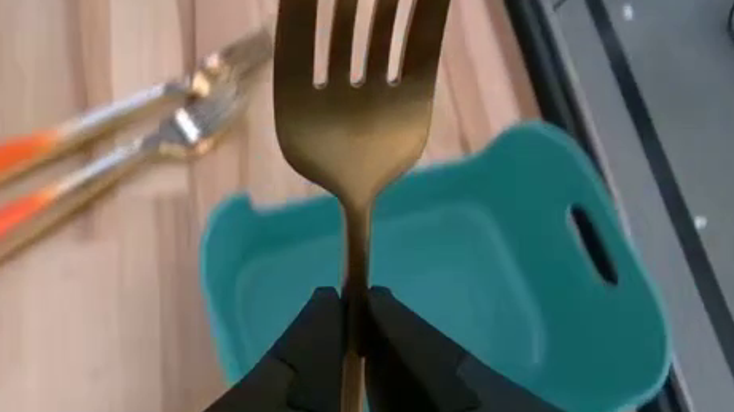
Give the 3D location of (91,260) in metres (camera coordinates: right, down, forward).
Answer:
(-0.152, 0.030, 0.269)

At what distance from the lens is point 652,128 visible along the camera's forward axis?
64.53 inches

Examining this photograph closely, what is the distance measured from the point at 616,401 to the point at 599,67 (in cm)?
161.9

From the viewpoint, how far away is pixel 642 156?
5.216 ft

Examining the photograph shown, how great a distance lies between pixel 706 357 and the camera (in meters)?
1.42

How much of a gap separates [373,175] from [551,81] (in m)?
0.33

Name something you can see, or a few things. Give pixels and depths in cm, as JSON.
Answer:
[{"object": "all-gold metal fork", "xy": [355, 132], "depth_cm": 10.6}]

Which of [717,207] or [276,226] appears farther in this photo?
[717,207]

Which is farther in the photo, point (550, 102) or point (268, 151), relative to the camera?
point (550, 102)

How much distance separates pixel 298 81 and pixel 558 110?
0.32 m

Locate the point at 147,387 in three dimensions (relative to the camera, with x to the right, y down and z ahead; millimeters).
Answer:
(-115, 95, 255)

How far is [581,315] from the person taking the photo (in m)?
0.30

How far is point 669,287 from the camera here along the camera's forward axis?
4.789 ft

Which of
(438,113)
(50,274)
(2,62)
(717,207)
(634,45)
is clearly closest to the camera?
(50,274)

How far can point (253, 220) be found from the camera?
253mm

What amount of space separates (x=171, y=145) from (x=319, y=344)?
26.0 cm

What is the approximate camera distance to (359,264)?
104 millimetres

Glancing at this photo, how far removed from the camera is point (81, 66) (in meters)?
0.31
